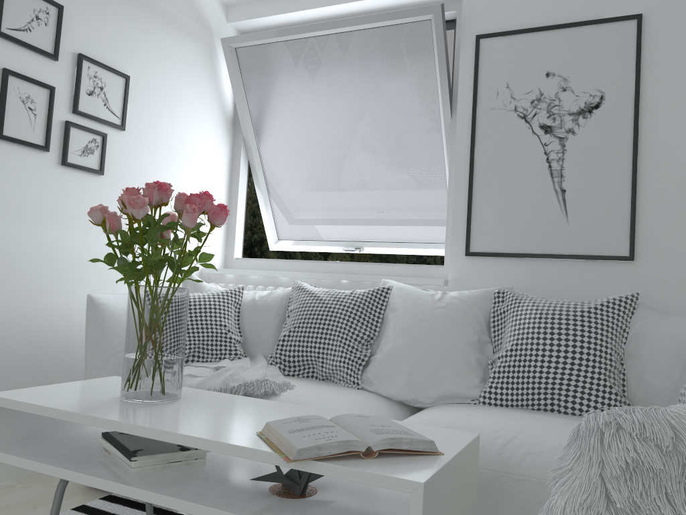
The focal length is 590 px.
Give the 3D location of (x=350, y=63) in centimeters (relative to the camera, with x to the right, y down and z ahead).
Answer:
(4, -104, 317)

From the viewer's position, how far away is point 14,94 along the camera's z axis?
233 centimetres

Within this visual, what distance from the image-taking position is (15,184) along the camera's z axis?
2.35 metres

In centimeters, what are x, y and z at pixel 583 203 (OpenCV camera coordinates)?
(106, -24, 262)

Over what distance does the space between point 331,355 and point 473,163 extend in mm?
1153

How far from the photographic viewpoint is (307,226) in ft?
12.3

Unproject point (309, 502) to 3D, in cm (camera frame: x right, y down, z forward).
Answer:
(-7, 53, 130)

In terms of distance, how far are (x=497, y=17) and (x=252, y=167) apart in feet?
5.45

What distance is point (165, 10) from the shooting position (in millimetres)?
3080

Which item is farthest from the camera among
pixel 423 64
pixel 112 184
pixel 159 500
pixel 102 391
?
pixel 423 64

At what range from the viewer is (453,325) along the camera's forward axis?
91.2 inches

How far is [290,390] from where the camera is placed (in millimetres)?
2191

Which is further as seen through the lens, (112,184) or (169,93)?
(169,93)

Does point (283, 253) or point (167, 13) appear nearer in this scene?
point (167, 13)

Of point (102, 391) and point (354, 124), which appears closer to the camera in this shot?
point (102, 391)

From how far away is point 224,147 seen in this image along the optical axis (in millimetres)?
3557

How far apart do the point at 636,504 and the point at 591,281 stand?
181cm

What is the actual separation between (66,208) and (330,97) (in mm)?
1507

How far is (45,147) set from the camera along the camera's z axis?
2.45 m

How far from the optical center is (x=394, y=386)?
7.51 feet

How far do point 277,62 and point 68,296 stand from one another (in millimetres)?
1689

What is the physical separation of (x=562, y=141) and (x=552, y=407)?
124cm

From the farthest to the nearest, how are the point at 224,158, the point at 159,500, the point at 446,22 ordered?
1. the point at 224,158
2. the point at 446,22
3. the point at 159,500
